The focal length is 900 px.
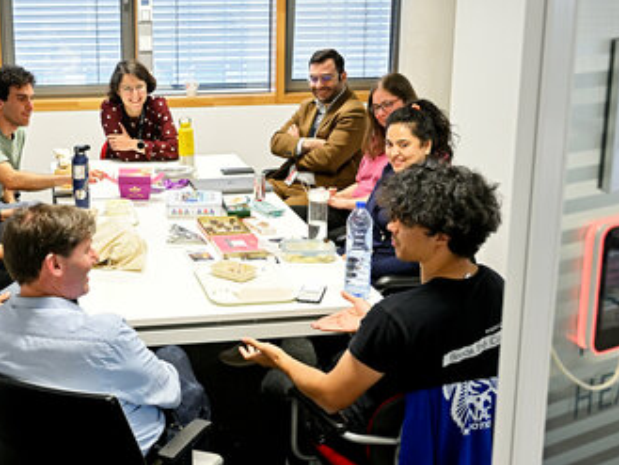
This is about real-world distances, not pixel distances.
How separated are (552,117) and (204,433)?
5.13ft

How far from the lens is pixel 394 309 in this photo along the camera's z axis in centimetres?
238

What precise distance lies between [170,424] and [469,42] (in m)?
3.77

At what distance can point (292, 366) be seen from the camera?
8.59 feet

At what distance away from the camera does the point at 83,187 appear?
13.4 ft

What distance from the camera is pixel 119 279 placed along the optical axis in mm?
3261

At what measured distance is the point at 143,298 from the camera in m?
3.08

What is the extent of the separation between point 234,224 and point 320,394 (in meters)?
1.52

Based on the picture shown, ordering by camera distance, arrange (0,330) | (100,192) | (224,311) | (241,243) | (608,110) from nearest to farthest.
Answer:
(608,110)
(0,330)
(224,311)
(241,243)
(100,192)

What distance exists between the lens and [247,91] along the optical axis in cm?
680

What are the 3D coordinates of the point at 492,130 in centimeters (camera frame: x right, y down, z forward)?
(106, -60, 549)

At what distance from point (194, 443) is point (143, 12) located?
4491 millimetres

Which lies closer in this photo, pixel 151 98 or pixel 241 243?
pixel 241 243

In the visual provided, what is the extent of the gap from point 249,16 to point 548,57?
5.65 metres

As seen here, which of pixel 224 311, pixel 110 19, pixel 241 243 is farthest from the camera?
pixel 110 19

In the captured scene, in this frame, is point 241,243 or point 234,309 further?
point 241,243

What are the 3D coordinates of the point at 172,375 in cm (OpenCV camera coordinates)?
(-38, 40, 252)

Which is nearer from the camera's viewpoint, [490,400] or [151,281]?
[490,400]

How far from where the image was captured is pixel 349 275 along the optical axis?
3.27m

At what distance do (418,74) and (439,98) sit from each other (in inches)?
8.3

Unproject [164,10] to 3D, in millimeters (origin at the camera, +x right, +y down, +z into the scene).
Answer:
(-1058, -1630, 6500)

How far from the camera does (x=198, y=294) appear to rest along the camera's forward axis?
10.3ft

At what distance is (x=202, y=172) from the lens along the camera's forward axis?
4.87 m
